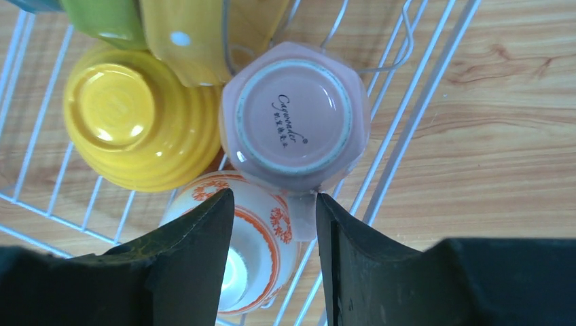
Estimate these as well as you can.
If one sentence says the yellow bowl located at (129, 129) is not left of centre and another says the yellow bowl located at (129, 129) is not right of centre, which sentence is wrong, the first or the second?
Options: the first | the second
the first
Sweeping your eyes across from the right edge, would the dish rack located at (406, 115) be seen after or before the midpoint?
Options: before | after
before
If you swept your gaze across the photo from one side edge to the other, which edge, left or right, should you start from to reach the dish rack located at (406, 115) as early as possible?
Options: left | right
right
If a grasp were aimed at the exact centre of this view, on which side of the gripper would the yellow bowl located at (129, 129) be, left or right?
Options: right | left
left
